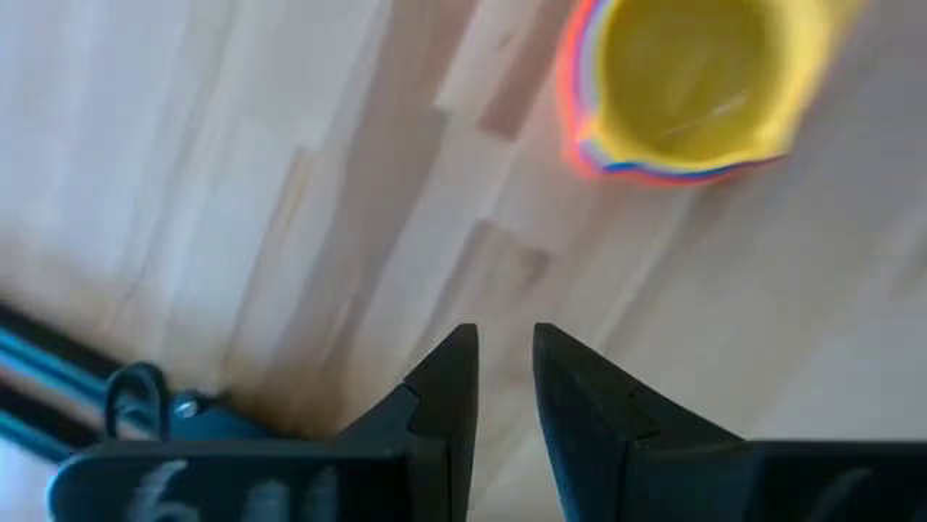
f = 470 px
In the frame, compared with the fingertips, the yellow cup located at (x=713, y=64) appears higher.
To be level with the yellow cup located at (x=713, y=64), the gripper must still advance 10.5 centimetres.
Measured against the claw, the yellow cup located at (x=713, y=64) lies right.
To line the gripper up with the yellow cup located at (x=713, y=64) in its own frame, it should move 8.8 centimetres right and 6.7 centimetres up.
